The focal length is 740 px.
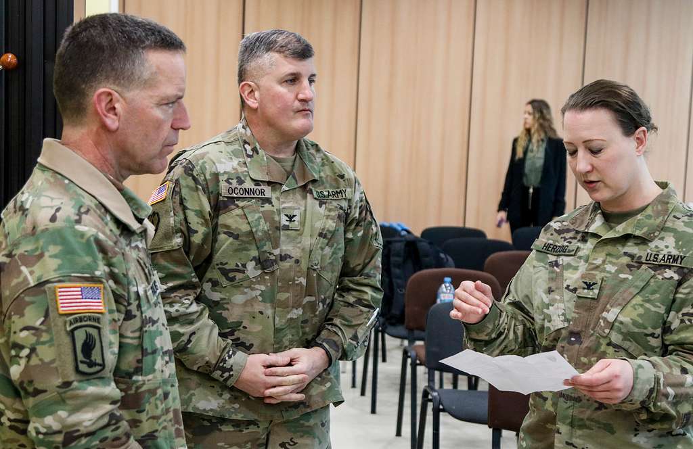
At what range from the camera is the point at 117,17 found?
1.35m

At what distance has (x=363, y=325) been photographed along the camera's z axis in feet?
7.36

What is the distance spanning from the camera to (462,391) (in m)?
3.59

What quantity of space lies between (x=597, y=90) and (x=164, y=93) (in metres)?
1.07

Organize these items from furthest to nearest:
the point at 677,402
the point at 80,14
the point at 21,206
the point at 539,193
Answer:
the point at 539,193, the point at 80,14, the point at 677,402, the point at 21,206

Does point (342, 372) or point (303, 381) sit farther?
point (342, 372)

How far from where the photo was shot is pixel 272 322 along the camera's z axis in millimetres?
2104

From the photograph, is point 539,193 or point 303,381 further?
point 539,193

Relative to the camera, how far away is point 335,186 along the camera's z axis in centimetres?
222

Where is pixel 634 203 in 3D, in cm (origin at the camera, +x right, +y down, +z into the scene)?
(71, -5, 184)

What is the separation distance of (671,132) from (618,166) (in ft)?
25.1

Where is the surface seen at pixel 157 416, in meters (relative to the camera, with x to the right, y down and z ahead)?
(-0.33, 0.34, 1.31)

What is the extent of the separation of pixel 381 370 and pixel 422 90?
3.85 meters

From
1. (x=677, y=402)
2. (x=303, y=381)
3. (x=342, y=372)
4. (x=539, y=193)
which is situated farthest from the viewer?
(x=539, y=193)

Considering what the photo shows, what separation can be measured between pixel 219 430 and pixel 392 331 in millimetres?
2735

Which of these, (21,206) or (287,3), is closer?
(21,206)

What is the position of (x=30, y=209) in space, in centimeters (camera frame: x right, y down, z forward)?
(-50, -2, 118)

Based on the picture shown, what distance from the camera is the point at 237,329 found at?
2.09 metres

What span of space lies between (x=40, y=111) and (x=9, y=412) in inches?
59.1

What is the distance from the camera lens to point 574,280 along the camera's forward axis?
6.06 feet

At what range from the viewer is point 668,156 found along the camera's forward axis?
28.6 ft

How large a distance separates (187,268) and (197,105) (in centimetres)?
554

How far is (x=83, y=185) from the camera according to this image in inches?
48.8
